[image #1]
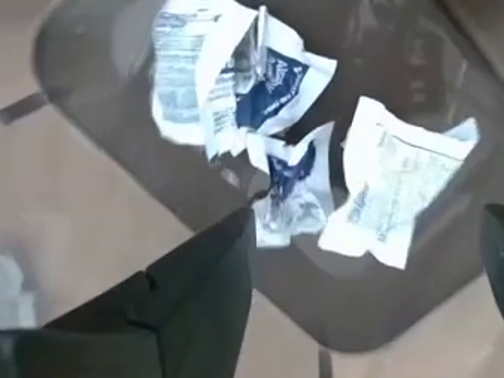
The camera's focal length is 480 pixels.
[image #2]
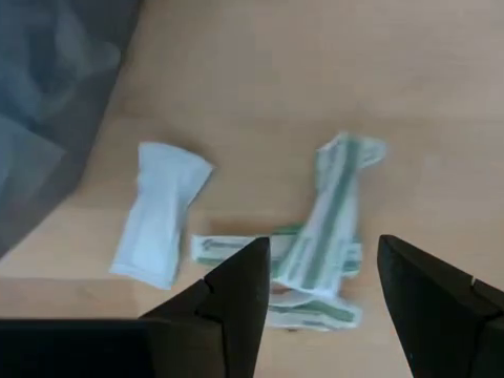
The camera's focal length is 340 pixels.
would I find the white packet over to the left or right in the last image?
Left
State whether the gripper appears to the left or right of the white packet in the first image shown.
Left
